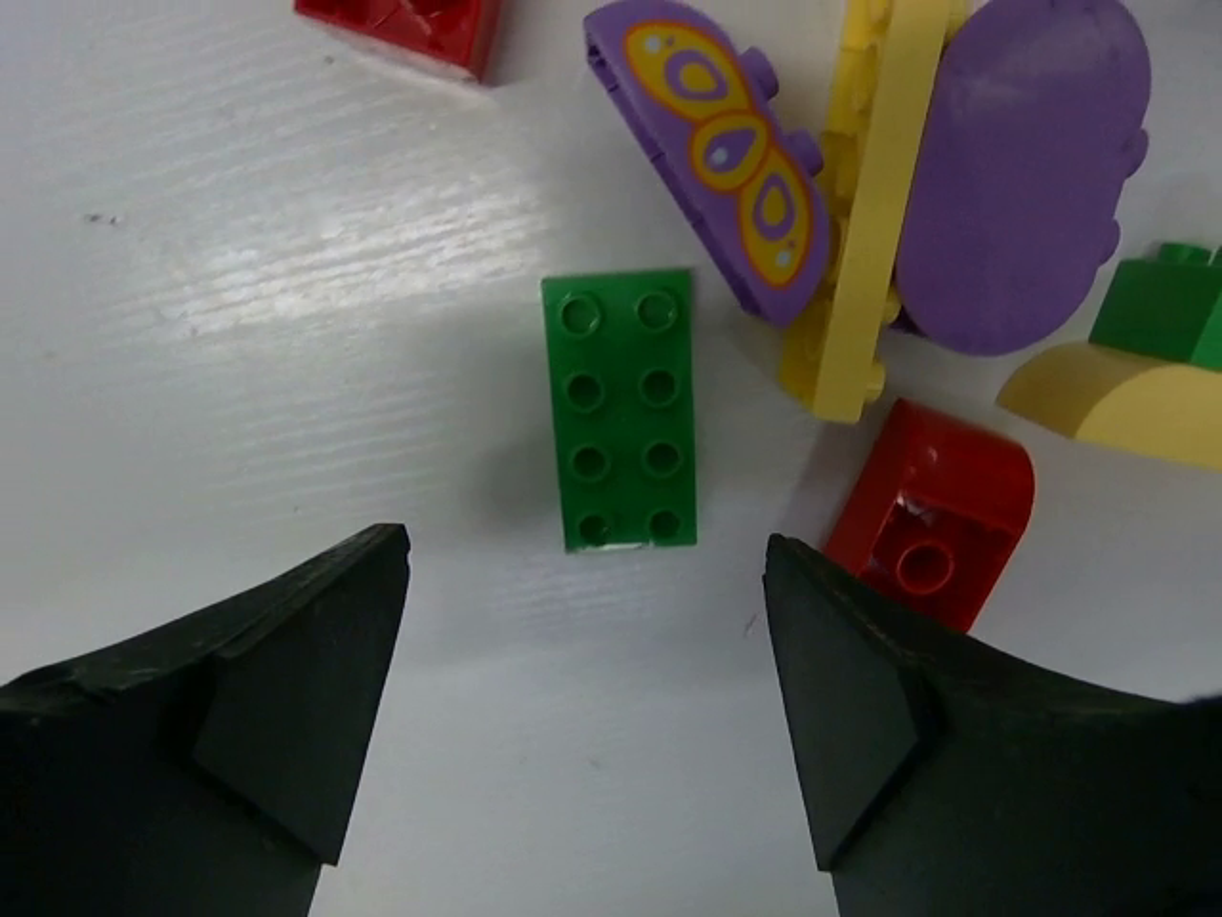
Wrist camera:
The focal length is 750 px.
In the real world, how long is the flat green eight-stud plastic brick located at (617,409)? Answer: 62 mm
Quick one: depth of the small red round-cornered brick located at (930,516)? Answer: 164 mm
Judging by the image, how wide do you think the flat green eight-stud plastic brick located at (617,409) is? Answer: 31 mm
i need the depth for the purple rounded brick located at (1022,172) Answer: 132 mm
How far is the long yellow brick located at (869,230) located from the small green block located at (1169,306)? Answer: 69 mm
